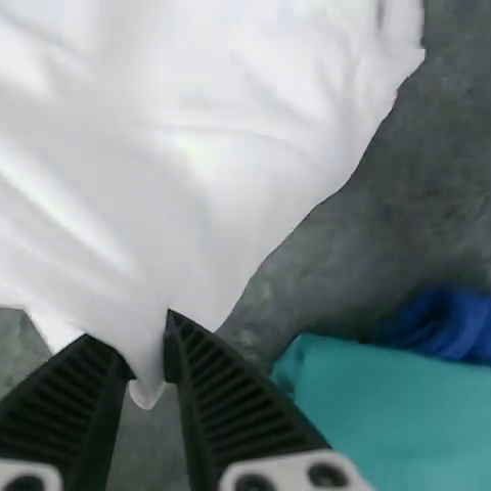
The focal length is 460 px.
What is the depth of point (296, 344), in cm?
23.7
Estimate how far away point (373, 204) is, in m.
0.23
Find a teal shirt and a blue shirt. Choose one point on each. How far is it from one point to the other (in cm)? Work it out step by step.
Teal shirt: pixel (363, 400), depth ≈ 22.1 cm
Blue shirt: pixel (450, 322), depth ≈ 21.1 cm
Offset in the image plane ≈ 5.3 cm
Depth offset = 22.1 - 21.1 = 1.0 cm
Distance = sqrt(offset in the image plane^2 + depth offset^2) = sqrt(5.3^2 + 1.0^2) = 5.4 cm
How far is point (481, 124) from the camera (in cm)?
22.0
